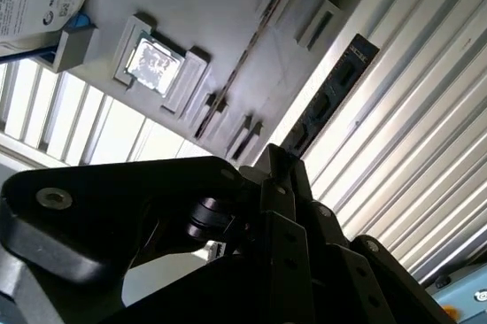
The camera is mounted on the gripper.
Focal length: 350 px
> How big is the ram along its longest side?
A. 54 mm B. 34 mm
A
